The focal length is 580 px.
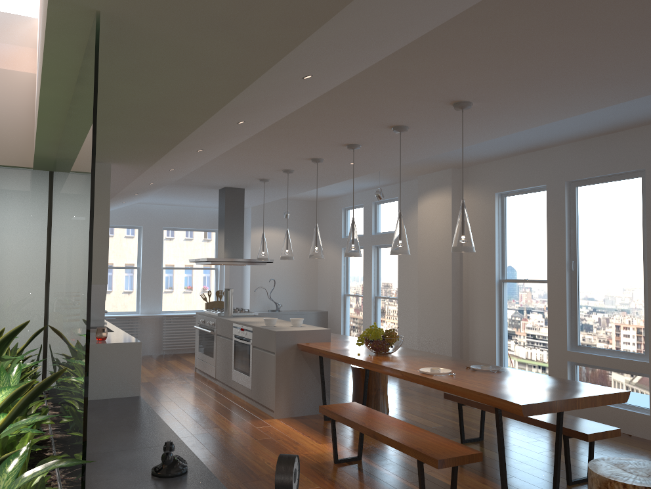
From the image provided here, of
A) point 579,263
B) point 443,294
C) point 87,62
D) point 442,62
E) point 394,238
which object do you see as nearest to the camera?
point 87,62

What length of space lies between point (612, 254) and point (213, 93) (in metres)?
4.20

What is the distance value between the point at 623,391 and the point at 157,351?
7.90 m

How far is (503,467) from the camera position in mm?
3441

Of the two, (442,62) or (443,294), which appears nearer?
(442,62)

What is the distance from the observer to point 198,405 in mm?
6107

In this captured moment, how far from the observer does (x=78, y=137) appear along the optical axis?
2490 millimetres

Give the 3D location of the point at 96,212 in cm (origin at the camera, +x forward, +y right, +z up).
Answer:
(468, -184, 26)

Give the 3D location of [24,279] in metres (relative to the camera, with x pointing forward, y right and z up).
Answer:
(5.02, -2.59, -0.30)

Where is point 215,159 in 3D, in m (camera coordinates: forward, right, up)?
(5.86, -1.11, 0.86)

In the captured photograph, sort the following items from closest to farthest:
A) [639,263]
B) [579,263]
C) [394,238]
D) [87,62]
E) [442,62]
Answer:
1. [87,62]
2. [442,62]
3. [394,238]
4. [639,263]
5. [579,263]

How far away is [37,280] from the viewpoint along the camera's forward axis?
506 cm

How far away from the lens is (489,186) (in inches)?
267

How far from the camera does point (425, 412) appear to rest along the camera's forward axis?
5885 millimetres

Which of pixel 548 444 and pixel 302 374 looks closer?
pixel 548 444

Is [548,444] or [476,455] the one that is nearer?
[476,455]

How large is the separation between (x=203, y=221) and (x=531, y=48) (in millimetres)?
8027

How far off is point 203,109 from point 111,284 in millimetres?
7217

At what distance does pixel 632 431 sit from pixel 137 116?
4794 mm

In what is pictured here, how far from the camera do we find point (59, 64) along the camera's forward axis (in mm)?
2484

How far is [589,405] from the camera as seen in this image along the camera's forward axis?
332 cm

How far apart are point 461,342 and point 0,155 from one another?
530 centimetres

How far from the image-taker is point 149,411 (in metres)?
4.25
